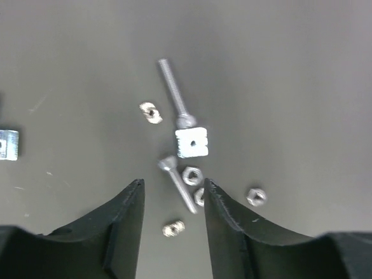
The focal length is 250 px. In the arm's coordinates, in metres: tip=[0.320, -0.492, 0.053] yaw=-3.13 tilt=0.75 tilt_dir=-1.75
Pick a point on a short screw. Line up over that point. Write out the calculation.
Short screw: at (178, 185)
Where the gripper would land: (166, 173)
Error right in the image: about 0.009 m
Error up in the image: about -0.010 m
Image right, in the arm's axes = (cos(yaw), sin(yaw)) = (cos(-3.13), sin(-3.13)) = (-1.000, -0.012)
Image up, in the arm's axes = (-sin(yaw), cos(yaw)) = (0.012, -1.000)
Move = error right * image right + error up * image up = 0.009 * (-1.000, -0.012) + (-0.010) * (0.012, -1.000) = (-0.009, 0.010) m
Goal = tip + move = (0.320, -0.492) + (-0.009, 0.010) = (0.311, -0.482) m
Length of the move = sqrt((-0.009)^2 + 0.010^2) = 0.013 m
Already lined up (within 0.02 m)? 0.013 < 0.02, so yes
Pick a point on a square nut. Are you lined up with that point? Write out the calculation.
Square nut: at (192, 143)
Where the gripper would land: (166, 173)
Error right in the image: about 0.019 m
Error up in the image: about 0.022 m
Image right, in the arm's axes = (cos(yaw), sin(yaw)) = (cos(-3.13), sin(-3.13)) = (-1.000, -0.012)
Image up, in the arm's axes = (-sin(yaw), cos(yaw)) = (0.012, -1.000)
Move = error right * image right + error up * image up = 0.019 * (-1.000, -0.012) + 0.022 * (0.012, -1.000) = (-0.019, -0.022) m
Goal = tip + move = (0.320, -0.492) + (-0.019, -0.022) = (0.301, -0.514) m
Length of the move = sqrt((-0.019)^2 + (-0.022)^2) = 0.029 m
Lined up (within 0.02 m)? 0.029 >= 0.02, so no
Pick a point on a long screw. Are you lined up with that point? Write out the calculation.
Long screw: at (174, 89)
Where the gripper would land: (166, 173)
Error right in the image: about 0.006 m
Error up in the image: about 0.059 m
Image right, in the arm's axes = (cos(yaw), sin(yaw)) = (cos(-3.13), sin(-3.13)) = (-1.000, -0.012)
Image up, in the arm's axes = (-sin(yaw), cos(yaw)) = (0.012, -1.000)
Move = error right * image right + error up * image up = 0.006 * (-1.000, -0.012) + 0.059 * (0.012, -1.000) = (-0.005, -0.059) m
Goal = tip + move = (0.320, -0.492) + (-0.005, -0.059) = (0.315, -0.551) m
Length of the move = sqrt((-0.005)^2 + (-0.059)^2) = 0.059 m
Lined up (within 0.02 m)? 0.059 >= 0.02, so no
